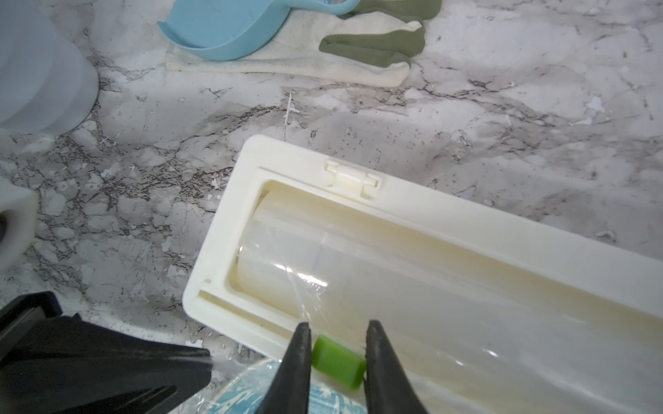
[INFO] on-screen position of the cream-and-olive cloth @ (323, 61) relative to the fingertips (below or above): Above.
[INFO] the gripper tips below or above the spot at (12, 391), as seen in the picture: Above.
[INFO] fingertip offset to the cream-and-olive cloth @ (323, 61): 0.010m left, 0.102m up, 0.171m forward.
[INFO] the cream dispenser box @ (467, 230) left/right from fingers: 0.059m right.
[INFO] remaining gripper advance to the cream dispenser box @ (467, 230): 0.026m.
